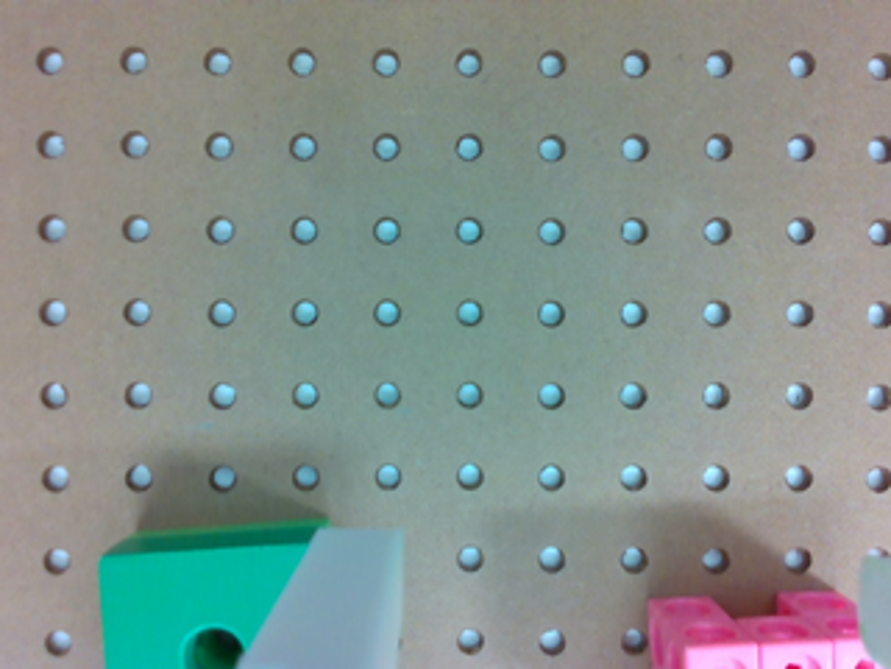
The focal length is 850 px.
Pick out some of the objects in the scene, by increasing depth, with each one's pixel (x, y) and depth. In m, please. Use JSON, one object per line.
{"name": "green block", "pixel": [168, 597], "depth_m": 0.234}
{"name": "pink plastic block", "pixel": [683, 631], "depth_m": 0.238}
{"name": "pink plastic block", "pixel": [842, 628], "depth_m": 0.242}
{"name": "pink plastic block", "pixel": [789, 603], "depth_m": 0.258}

